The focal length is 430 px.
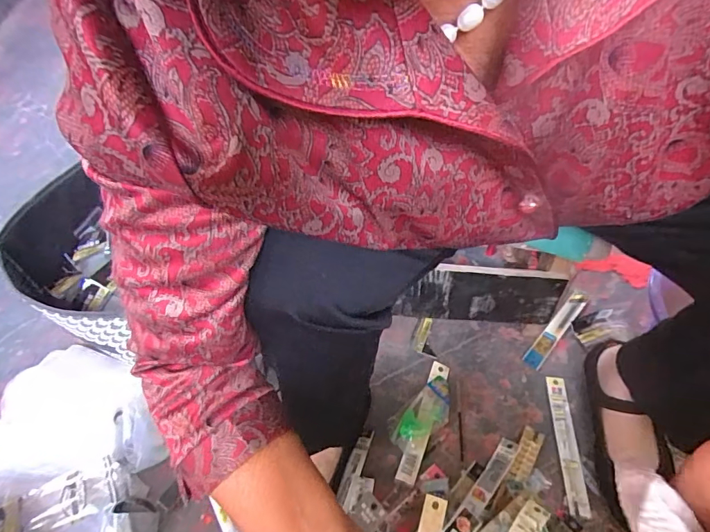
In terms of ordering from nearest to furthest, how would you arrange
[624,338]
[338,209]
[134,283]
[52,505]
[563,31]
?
1. [563,31]
2. [338,209]
3. [134,283]
4. [52,505]
5. [624,338]

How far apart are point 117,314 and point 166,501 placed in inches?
9.56

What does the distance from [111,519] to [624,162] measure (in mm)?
648

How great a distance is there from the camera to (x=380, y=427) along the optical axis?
0.60m

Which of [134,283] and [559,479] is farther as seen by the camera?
[559,479]

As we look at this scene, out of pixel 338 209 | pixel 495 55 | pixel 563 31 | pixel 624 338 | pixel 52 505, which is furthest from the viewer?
pixel 624 338

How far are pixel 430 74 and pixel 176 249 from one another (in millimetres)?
149

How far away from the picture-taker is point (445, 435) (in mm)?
593

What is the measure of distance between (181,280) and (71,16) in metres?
0.13

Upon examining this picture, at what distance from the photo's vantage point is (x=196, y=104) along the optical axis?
0.16 meters

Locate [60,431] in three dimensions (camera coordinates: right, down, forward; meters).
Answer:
(-0.414, 0.233, 0.610)

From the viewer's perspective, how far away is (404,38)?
0.499ft

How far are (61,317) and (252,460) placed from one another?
1.373ft

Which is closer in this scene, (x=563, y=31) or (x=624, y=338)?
(x=563, y=31)

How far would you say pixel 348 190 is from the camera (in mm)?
222

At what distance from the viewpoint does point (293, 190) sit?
0.19 m

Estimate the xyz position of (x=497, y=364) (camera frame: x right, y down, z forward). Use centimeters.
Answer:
(21.4, 14.9, 65.2)

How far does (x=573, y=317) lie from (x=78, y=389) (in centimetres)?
77.3

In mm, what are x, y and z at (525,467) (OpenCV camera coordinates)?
(218, 258, 553)

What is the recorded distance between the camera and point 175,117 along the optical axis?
17.0 centimetres

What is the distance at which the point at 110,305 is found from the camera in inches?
25.28

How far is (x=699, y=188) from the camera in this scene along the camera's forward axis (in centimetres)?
24.1

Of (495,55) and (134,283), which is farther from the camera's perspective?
(134,283)
